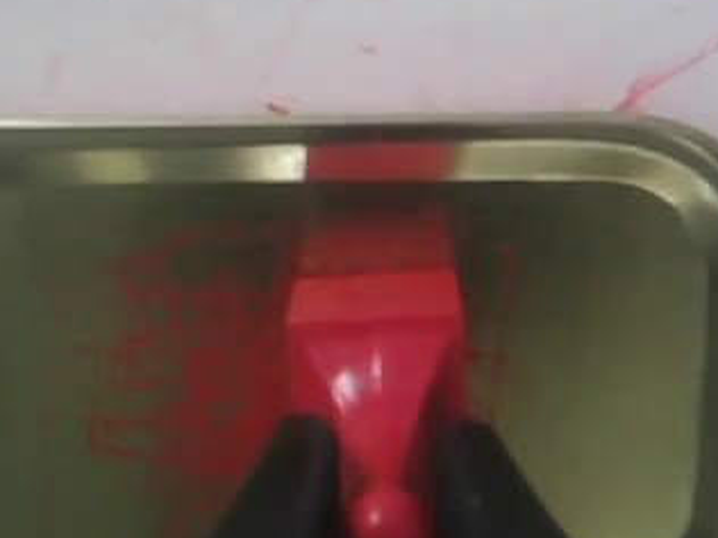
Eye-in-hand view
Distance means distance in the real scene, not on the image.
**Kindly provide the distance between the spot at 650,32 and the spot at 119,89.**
Around 0.069 m.

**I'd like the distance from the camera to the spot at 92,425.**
0.157 m from the camera.

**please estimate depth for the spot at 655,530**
0.161 m.

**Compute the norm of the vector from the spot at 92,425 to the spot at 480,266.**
It comes to 0.058 m.

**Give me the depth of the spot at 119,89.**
Roughly 0.147 m.

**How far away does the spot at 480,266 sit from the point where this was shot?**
It's roughly 0.151 m from the lens.

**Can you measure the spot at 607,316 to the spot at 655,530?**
About 0.033 m apart.

